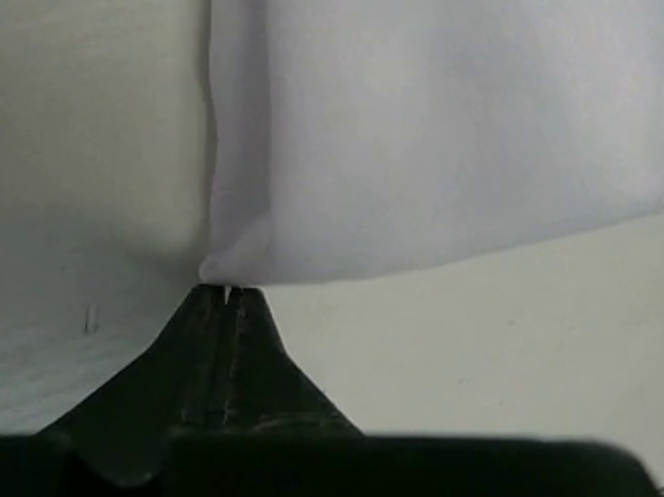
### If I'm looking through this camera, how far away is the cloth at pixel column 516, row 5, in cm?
13.6 centimeters

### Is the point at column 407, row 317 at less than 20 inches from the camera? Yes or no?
yes

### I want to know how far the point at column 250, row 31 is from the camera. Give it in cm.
12.0 centimeters

